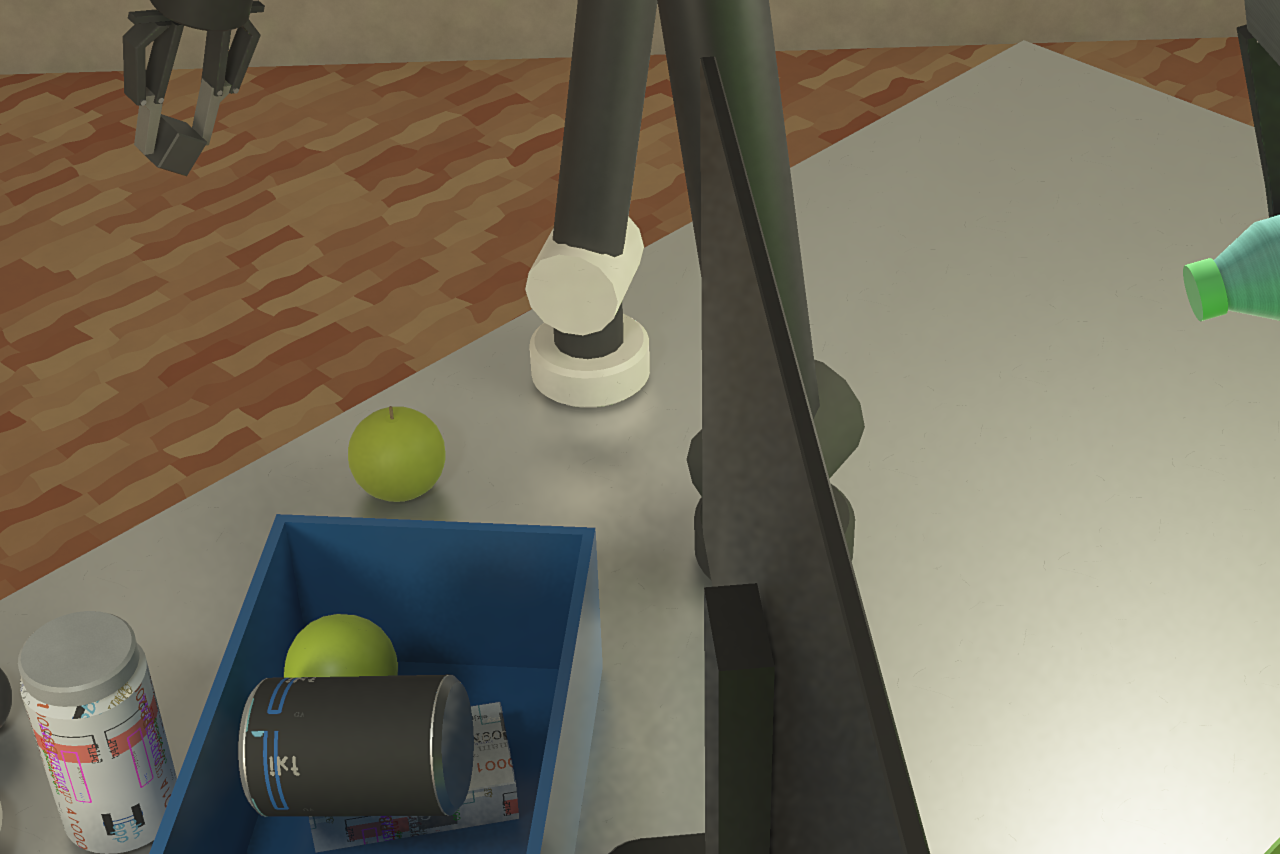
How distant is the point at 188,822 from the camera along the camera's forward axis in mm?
1008

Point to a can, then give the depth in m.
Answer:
(357, 746), 0.979 m

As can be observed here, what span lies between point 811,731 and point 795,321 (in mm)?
477

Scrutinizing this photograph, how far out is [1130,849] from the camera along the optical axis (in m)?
1.106

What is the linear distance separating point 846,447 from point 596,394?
0.258 meters

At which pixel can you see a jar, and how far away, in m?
(98, 730), 1.054 m

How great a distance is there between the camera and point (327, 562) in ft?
3.907

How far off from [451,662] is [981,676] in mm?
343

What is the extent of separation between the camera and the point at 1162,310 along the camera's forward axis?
5.055 feet

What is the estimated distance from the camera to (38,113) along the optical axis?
131.03 inches

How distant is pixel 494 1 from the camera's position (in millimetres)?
3379

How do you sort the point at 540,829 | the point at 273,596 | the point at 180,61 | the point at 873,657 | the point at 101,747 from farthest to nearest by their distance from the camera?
the point at 180,61 → the point at 273,596 → the point at 101,747 → the point at 540,829 → the point at 873,657

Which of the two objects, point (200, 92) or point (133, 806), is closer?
point (133, 806)

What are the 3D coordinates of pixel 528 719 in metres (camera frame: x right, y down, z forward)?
(-0.070, 0.185, 1.196)

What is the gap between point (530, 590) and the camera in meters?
1.189

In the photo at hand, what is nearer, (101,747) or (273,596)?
(101,747)

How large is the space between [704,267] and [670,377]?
0.452m

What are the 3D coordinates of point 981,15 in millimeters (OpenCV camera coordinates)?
(615, -741, 3412)

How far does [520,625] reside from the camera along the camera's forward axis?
120.9cm
